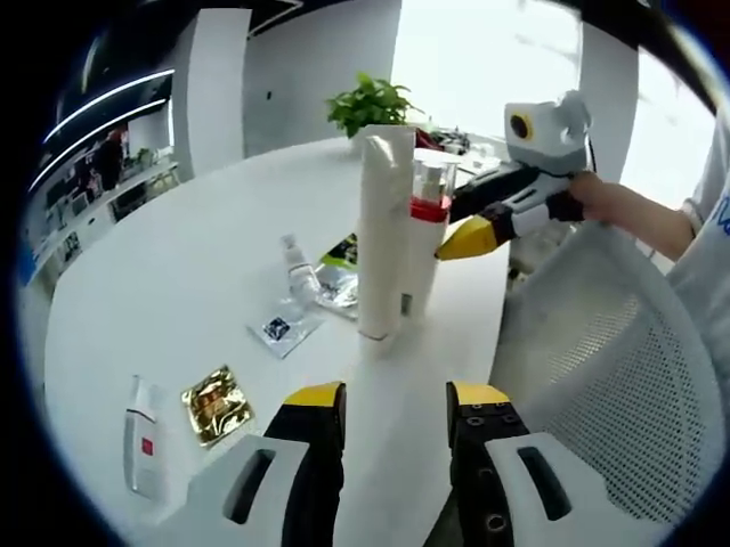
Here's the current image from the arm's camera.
**please estimate depth for pixel <536, 373>
Round it. Reply in plain English.**
Depth: 18 centimeters.

**please estimate depth for pixel <440, 128>
Round it. Reply in plain English.**
Depth: 134 centimeters.

**please estimate depth for pixel <536, 144>
Round it. Reply in plain English.**
Depth: 15 centimeters.

**please estimate depth for pixel <430, 190>
Round it. Reply in plain English.**
Depth: 16 centimeters.

**please estimate depth for pixel <240, 123>
Round it. Reply in plain English.**
Depth: 189 centimeters.

**please estimate depth for pixel <293, 259>
Round it. Reply in plain English.**
Depth: 27 centimeters.

